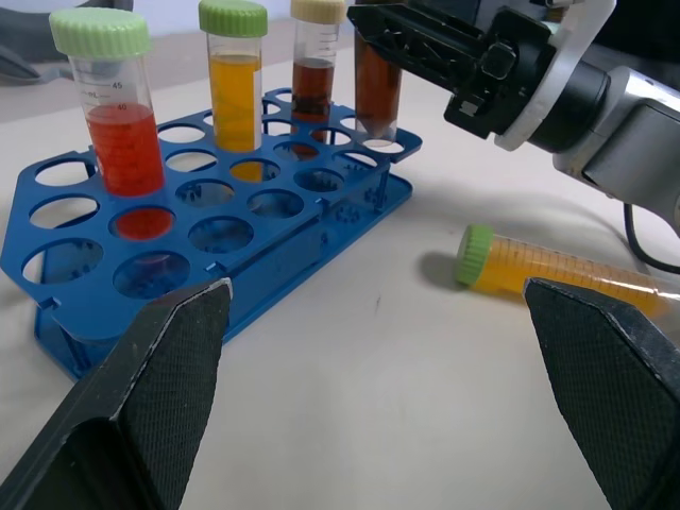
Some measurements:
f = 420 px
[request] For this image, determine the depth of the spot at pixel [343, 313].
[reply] 21.8 cm
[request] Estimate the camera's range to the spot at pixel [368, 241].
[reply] 26.9 cm
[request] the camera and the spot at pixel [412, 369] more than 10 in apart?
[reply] No
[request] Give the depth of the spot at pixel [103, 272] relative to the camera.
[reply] 16.2 cm
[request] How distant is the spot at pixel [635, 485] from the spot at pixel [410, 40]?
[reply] 21.0 cm
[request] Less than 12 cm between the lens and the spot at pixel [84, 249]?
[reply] No
